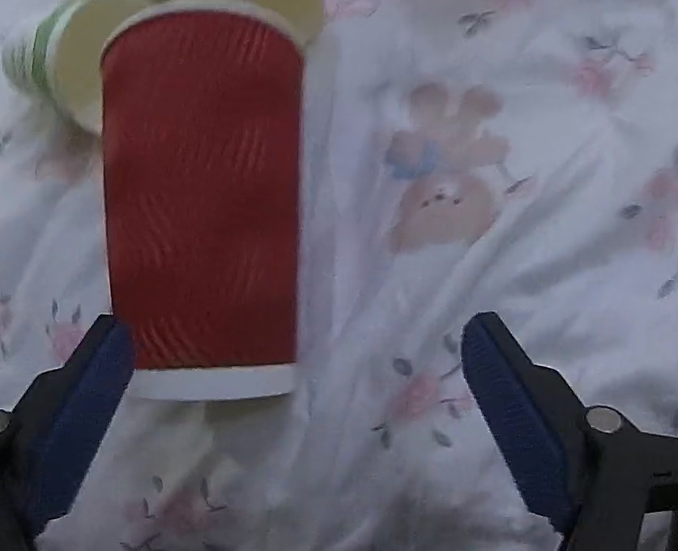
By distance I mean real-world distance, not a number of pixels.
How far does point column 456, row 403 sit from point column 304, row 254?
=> 83 millimeters
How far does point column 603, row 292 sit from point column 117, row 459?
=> 201 millimeters
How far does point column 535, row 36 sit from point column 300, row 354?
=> 172 millimeters
